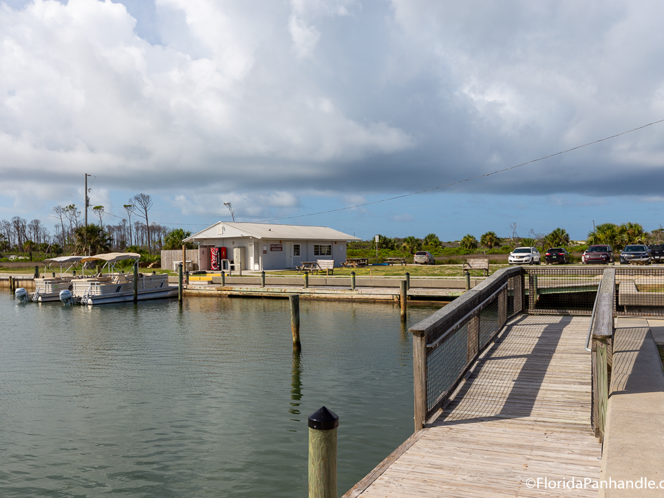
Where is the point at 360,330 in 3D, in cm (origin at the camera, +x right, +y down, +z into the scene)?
(109, 316, 1971)

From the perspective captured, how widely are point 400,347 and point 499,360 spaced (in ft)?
26.6

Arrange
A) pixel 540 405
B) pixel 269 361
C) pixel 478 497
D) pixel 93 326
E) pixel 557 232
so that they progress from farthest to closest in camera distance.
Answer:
1. pixel 557 232
2. pixel 93 326
3. pixel 269 361
4. pixel 540 405
5. pixel 478 497

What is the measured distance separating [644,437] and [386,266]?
136ft

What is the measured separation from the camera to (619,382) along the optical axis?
21.2 ft

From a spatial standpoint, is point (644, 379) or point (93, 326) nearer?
point (644, 379)

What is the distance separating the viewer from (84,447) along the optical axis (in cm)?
848

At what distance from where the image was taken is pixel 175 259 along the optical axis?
1912 inches

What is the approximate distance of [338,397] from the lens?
11.1 meters

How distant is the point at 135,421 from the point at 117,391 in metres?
2.63

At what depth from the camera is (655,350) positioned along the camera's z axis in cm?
813

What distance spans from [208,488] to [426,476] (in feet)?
12.4

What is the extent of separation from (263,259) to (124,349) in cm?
2537

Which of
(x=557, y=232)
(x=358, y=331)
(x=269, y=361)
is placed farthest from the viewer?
(x=557, y=232)

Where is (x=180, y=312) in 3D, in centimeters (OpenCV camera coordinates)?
(-814, 343, 2716)

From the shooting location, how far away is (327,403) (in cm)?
1069

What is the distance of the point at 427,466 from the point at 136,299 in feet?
102

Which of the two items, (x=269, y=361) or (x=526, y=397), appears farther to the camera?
(x=269, y=361)

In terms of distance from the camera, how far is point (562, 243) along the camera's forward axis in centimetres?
5438

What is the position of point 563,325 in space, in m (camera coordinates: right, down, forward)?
(5.02, 1.66, 11.17)

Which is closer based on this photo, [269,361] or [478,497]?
[478,497]

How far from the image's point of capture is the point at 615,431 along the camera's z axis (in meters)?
4.60

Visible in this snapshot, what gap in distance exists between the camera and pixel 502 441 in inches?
209
